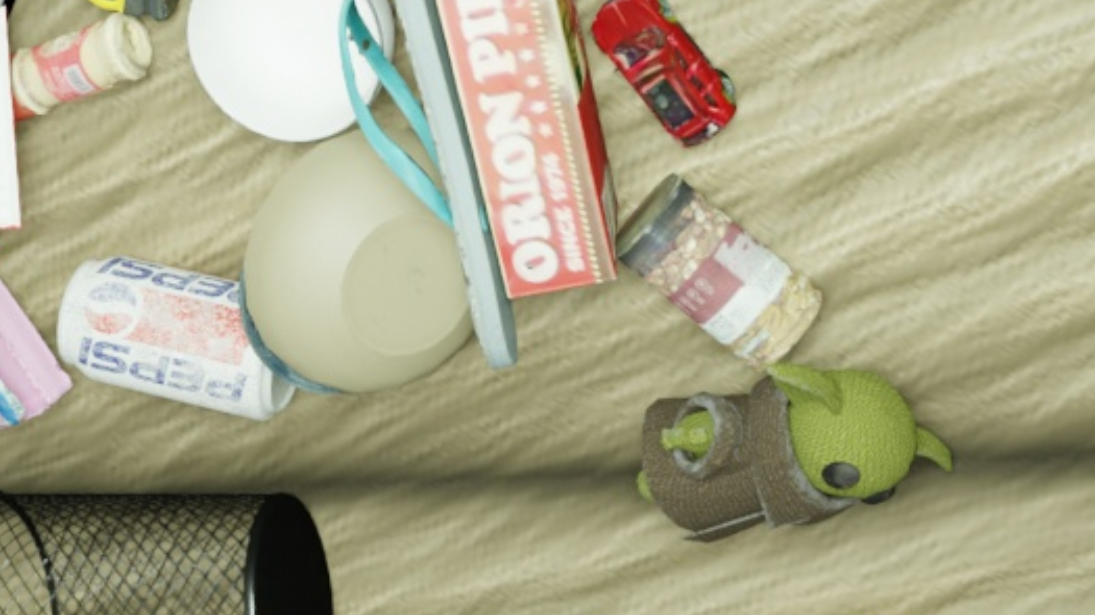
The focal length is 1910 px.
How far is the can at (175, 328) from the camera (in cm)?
115.3
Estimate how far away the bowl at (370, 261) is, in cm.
105.1
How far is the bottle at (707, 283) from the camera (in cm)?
103.4
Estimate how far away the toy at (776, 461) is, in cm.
103.6
